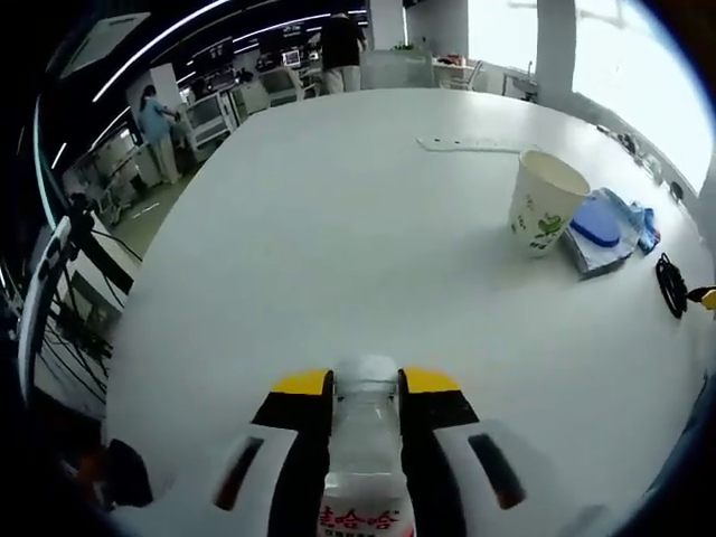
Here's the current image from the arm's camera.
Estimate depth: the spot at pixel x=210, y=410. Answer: 12.4cm
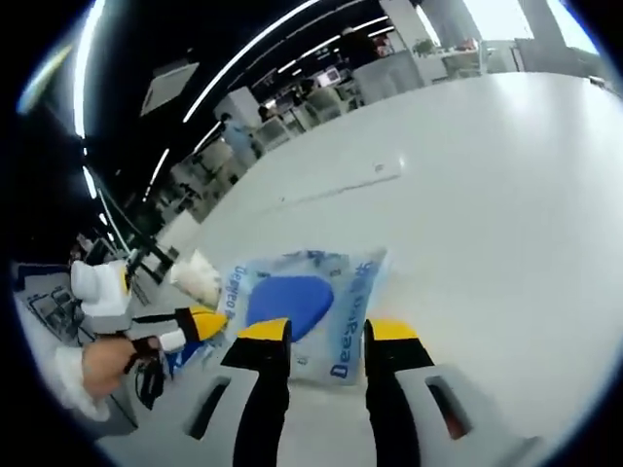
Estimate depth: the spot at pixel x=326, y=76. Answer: 259.8cm
